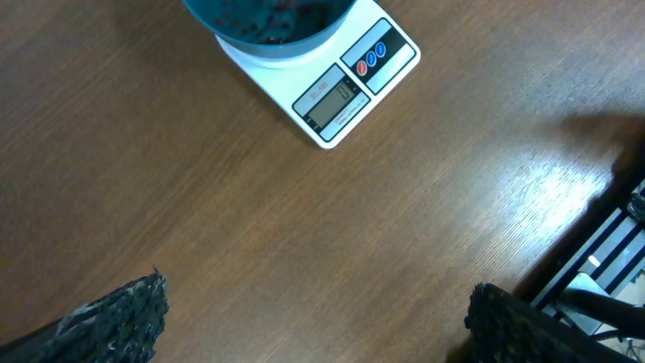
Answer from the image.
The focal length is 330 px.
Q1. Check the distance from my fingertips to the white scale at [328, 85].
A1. 28.7 centimetres.

